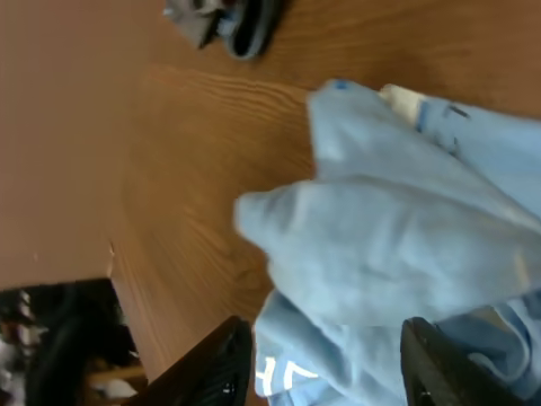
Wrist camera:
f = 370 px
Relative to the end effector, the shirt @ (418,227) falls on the right.
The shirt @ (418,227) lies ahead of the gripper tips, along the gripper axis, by 4 cm.
